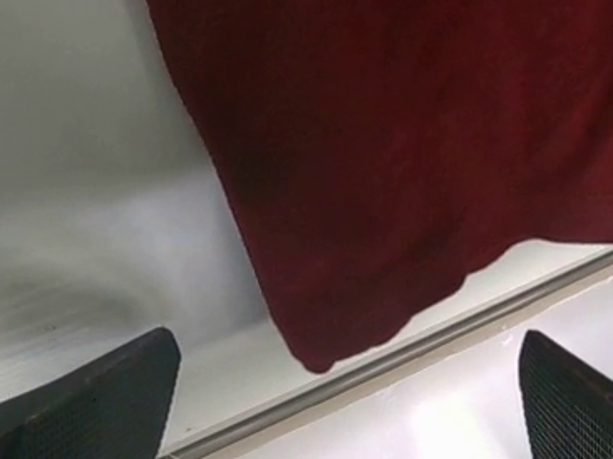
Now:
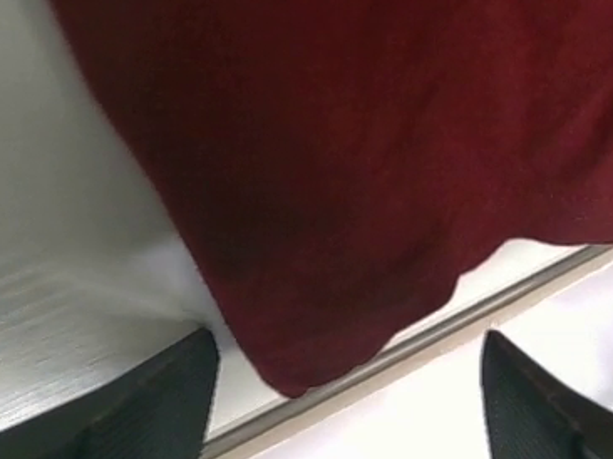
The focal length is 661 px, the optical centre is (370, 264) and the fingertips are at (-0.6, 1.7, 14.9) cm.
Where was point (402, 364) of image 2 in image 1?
[417, 360]
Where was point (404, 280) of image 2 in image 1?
[420, 267]
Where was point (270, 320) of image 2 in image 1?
[300, 289]
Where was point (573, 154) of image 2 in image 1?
[568, 155]
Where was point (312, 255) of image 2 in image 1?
[338, 235]
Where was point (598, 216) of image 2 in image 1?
[594, 215]
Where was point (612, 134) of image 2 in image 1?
[600, 137]
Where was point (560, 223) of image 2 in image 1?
[560, 221]
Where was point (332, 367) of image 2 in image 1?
[355, 343]
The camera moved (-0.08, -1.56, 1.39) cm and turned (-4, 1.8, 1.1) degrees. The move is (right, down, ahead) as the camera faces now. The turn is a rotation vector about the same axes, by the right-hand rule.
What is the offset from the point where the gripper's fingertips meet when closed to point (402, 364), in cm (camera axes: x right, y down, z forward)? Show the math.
Match in image 1: (417, 360)
Lens distortion: small
With the camera's turn undone = (417, 360) rotated by (4, -1.8, -1.1) degrees = (397, 312)
Disparity in y = 312 - 364 = -52 px
Pixels from centre = 312 - 264 = 48 px
Depth = (focal length · move down - pixels from centre · move ahead) / disparity = (661 · (-1.56) - 48 · 1.39) / (-52) = (-1031.16 - 66.72) / (-52) = -1097.88 / (-52) = 21.1 cm
Right of the camera = (x - centre x) · depth / focal length = (402 - 370) · 21.1 / 661 = 1.0 cm
Down from the camera = (y - centre y) · depth / focal length = (364 - 264) · 21.1 / 661 = 3.2 cm
Offset = (right, down, depth) - fingertips = (1.0, 3.2, 21.1) - (-0.6, 1.7, 14.9) = (1.6, 1.5, 6.2) cm
Would the fingertips close on that exact spot? no
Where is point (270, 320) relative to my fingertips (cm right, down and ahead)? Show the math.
Match in image 1: (300, 289)
Lens distortion: small
With the camera's turn undone = (300, 289) rotated by (4, -1.8, -1.1) degrees = (279, 244)
Disparity in y = 244 - 320 = -76 px
Pixels from centre = 244 - 264 = -20 px
Depth = (focal length · move down - pixels from centre · move ahead) / disparity = (661 · (-1.56) - (-20) · 1.39) / (-76) = (-1031.16 - (-27.8)) / (-76) = -1003.36 / (-76) = 13.2 cm
Right of the camera = (x - centre x) · depth / focal length = (270 - 370) · 13.2 / 661 = -2.0 cm
Down from the camera = (y - centre y) · depth / focal length = (320 - 264) · 13.2 / 661 = 1.1 cm
Offset = (right, down, depth) - fingertips = (-2.0, 1.1, 13.2) - (-0.6, 1.7, 14.9) = (-1.4, -0.6, -1.7) cm
Would the fingertips close on that exact spot? maybe
